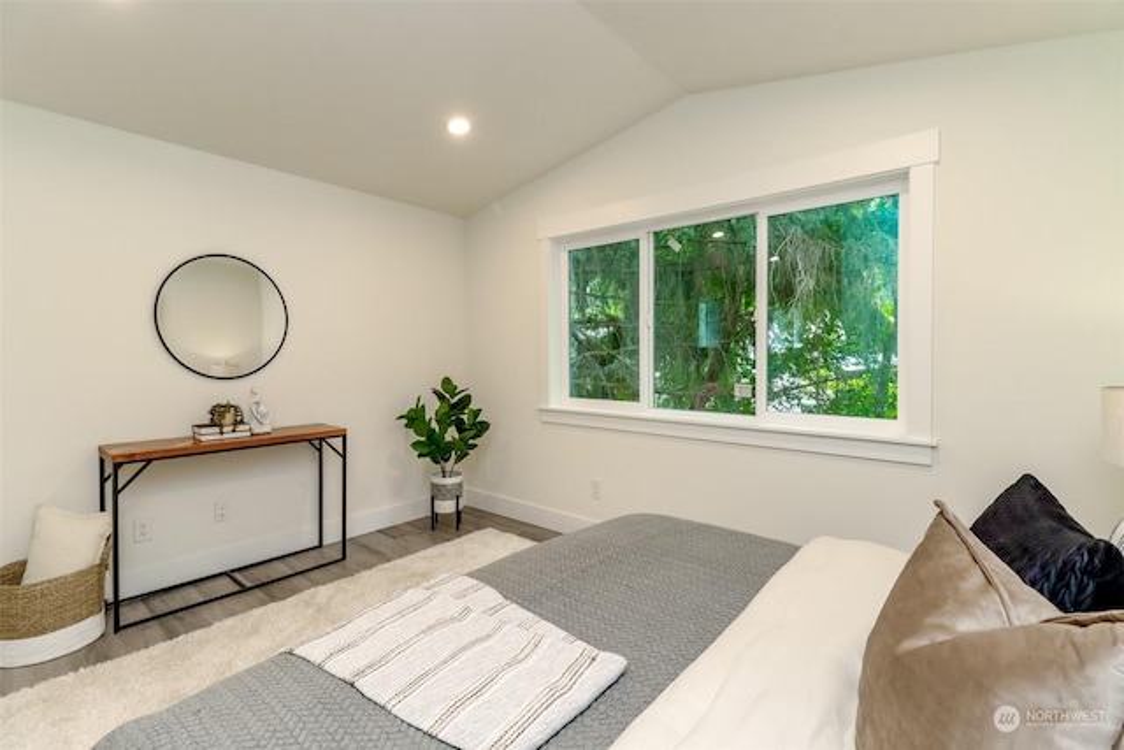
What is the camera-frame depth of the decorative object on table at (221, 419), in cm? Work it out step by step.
Opposite edges: (191, 432), (250, 426)
True size across the view ≈ 31.7 cm
Size in the image = √((250 − 191)² + (432 − 426)²) = 59 px
Focal length ≈ 530 px
Distance from the camera = focal length × true size ÷ size in the image = 530 × 31.7 ÷ 59 = 284.8 cm
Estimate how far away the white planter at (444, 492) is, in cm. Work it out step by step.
Opposite edges: (451, 471), (451, 513)
True size across the view ≈ 28.8 cm
Size in the image = 513 − 471 = 42 px
Distance from the camera = focal length × true size ÷ size in the image = 530 × 28.8 ÷ 42 = 363.4 cm
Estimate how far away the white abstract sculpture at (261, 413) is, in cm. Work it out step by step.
Opposite edges: (253, 387), (262, 434)
True size across the view ≈ 27.0 cm
Size in the image = √((262 − 253)² + (434 − 387)²) = 48 px
Distance from the camera = focal length × true size ÷ size in the image = 530 × 27.0 ÷ 48 = 298.1 cm
